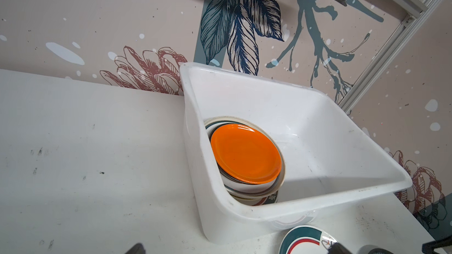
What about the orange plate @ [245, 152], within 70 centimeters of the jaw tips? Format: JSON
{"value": true}
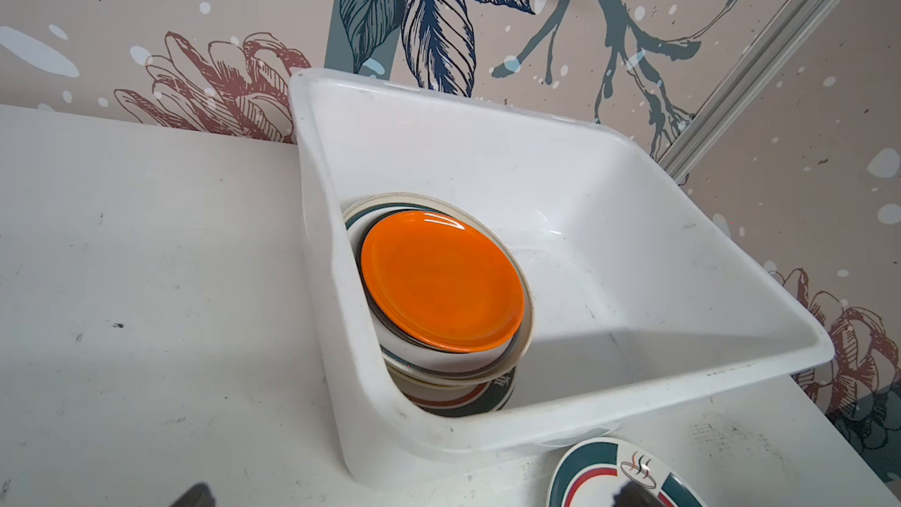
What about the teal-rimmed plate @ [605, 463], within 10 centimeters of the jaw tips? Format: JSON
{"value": false}
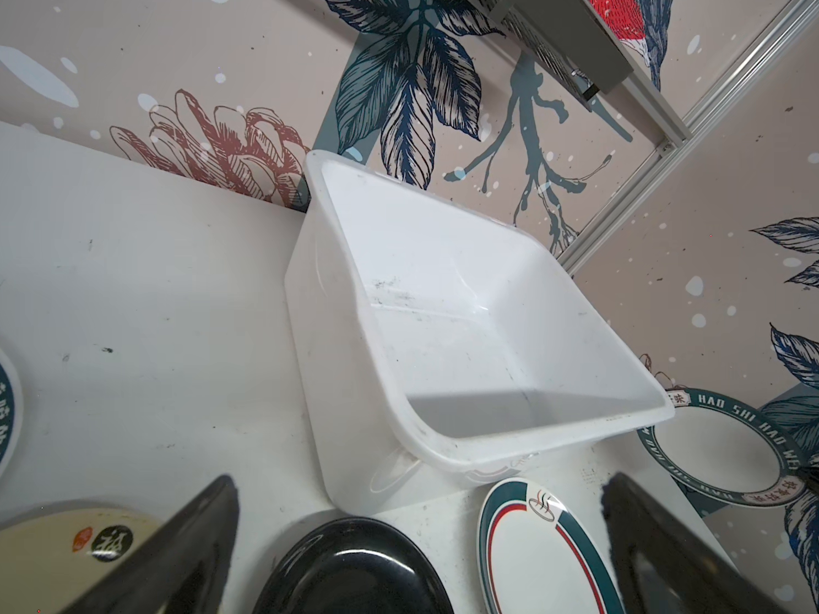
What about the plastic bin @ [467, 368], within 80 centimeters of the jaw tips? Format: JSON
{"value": true}
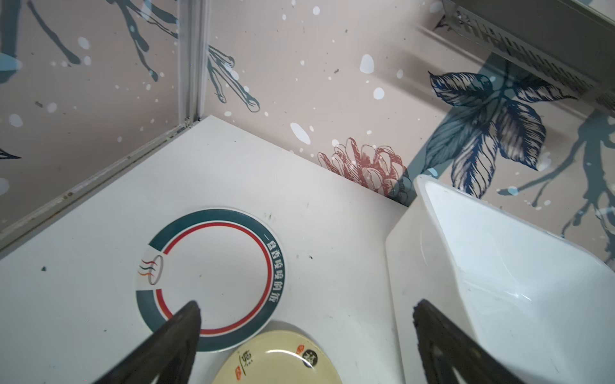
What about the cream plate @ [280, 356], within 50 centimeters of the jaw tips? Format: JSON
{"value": true}
